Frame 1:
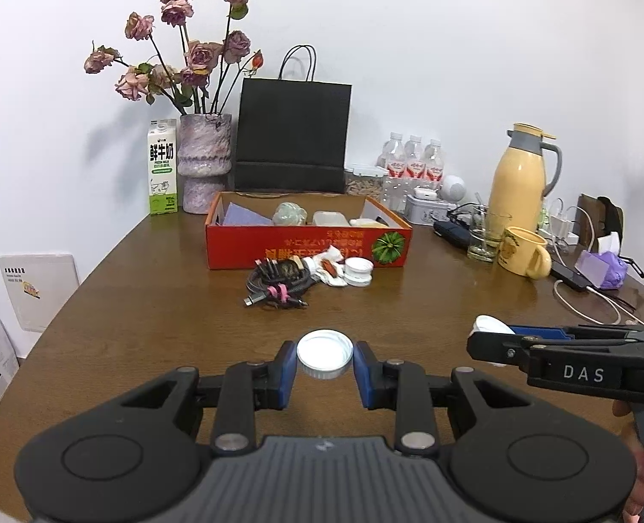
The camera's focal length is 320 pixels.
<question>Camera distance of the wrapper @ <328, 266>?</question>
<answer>46.5cm</answer>
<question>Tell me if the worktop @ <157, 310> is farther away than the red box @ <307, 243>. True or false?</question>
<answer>false</answer>
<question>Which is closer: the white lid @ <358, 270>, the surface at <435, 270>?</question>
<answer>the white lid @ <358, 270></answer>
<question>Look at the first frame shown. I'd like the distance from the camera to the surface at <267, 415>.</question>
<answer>24.3cm</answer>
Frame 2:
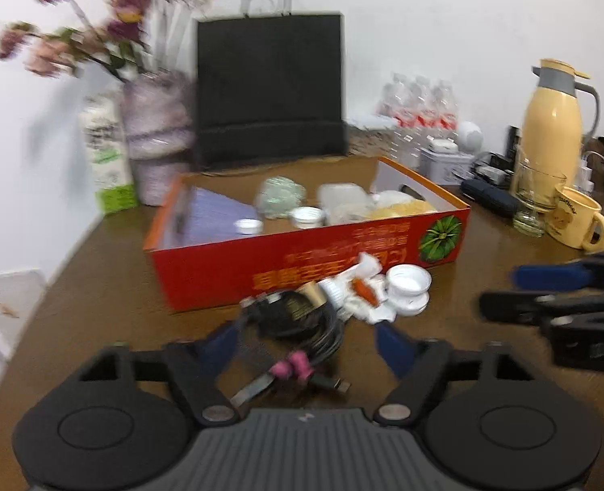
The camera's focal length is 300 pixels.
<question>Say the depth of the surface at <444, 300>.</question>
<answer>27.3cm</answer>
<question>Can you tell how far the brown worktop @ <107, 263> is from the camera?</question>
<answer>35.0cm</answer>
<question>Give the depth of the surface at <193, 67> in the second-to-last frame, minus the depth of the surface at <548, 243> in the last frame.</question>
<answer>13.8cm</answer>
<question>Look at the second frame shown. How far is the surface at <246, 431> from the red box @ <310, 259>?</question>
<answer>22.0cm</answer>
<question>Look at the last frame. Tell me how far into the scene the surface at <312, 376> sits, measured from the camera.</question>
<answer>19.5cm</answer>
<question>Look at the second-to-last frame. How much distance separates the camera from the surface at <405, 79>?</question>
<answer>75.1cm</answer>
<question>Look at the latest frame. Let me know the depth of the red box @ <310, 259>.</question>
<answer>27.0cm</answer>
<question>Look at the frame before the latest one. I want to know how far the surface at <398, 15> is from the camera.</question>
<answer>66.3cm</answer>
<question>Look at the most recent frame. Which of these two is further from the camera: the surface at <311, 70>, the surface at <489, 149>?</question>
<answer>the surface at <489, 149></answer>
